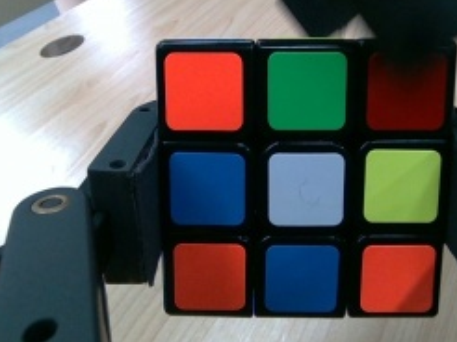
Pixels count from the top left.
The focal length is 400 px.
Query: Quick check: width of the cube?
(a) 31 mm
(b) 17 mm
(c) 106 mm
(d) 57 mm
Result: d
